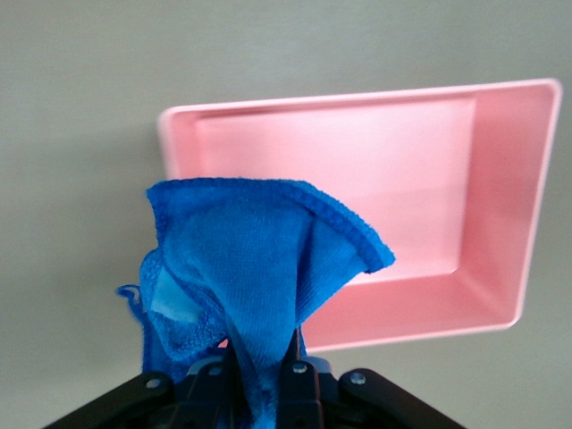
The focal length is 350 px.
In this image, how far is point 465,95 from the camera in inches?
13.97

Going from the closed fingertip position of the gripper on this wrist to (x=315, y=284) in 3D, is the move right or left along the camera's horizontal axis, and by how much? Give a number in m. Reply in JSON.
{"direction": "right", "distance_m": 0.023}

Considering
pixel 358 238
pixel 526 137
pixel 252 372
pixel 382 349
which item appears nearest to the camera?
pixel 252 372

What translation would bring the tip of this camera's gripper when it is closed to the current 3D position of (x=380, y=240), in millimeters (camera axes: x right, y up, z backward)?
(55, 48, -4)

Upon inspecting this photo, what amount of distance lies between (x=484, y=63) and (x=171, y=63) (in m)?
0.321

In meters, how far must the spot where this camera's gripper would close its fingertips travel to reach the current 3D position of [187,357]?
0.048

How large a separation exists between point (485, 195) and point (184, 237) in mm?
337

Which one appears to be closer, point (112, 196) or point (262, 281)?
point (262, 281)

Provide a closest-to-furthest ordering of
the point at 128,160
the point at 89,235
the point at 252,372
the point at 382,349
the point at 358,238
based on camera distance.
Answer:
the point at 252,372
the point at 358,238
the point at 128,160
the point at 89,235
the point at 382,349

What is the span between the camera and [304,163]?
1.247 feet

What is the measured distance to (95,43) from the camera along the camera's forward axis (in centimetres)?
32.3

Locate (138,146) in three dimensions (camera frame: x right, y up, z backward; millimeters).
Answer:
(-155, 72, -357)

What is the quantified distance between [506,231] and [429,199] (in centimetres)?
8.7

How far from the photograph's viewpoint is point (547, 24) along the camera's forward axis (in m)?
0.351

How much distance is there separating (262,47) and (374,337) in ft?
1.025

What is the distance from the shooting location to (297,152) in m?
0.375

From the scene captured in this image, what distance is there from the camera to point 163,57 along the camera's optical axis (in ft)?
1.088

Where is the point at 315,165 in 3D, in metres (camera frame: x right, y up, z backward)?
(0.031, 0.055, -0.382)

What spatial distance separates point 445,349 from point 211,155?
0.414 meters

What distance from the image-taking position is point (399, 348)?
47.8cm

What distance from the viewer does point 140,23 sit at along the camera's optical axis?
0.320m

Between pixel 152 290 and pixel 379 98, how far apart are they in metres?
0.249

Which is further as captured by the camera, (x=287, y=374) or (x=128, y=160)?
(x=128, y=160)

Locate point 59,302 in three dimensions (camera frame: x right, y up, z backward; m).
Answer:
(-0.273, -0.103, -0.409)

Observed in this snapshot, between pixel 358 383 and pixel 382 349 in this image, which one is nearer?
pixel 358 383

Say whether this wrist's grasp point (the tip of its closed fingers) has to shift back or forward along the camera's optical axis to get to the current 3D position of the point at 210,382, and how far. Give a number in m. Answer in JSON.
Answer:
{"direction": "back", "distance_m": 0.053}

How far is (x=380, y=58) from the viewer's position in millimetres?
348
